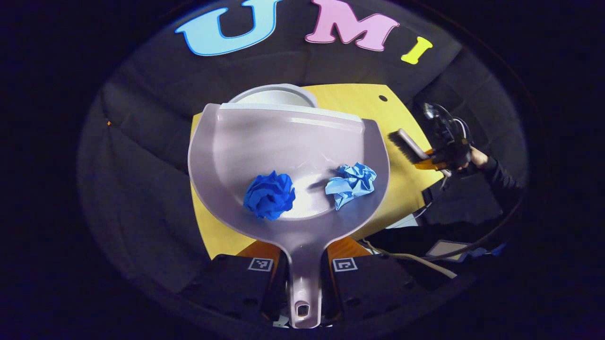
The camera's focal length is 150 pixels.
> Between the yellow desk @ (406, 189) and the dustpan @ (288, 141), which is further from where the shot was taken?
My answer is the yellow desk.
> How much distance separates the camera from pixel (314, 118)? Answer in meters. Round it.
Somewhere near 0.17 m.
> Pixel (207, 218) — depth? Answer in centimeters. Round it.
Roughly 52 cm.
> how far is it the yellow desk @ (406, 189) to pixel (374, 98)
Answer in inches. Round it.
~21 in
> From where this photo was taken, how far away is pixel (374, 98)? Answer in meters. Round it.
About 0.63 m from the camera.
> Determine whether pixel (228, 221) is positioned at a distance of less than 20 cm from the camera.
Yep.
